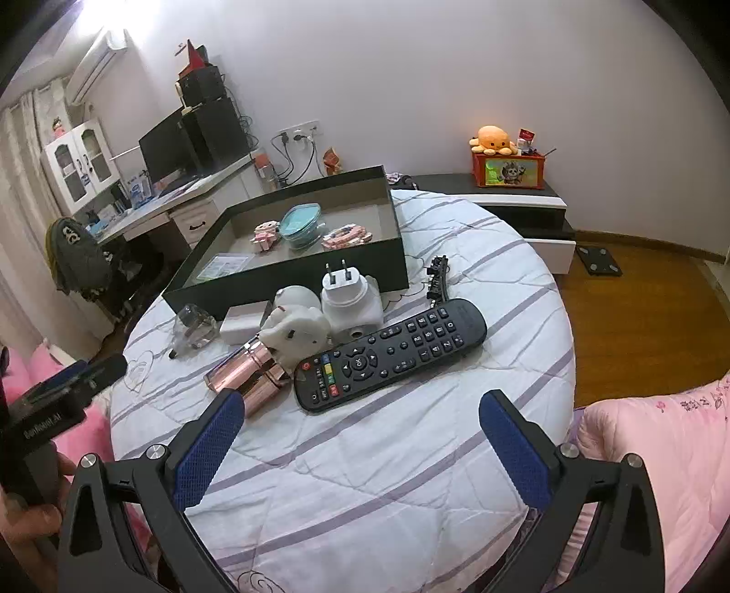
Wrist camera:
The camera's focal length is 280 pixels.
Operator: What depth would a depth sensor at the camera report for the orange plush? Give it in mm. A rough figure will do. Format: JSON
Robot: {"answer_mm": 916}
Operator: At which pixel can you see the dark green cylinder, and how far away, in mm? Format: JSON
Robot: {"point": null, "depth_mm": null}
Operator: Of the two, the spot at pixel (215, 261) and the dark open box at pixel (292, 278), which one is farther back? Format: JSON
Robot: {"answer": "spot at pixel (215, 261)"}
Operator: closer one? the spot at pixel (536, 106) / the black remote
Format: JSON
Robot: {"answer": "black remote"}
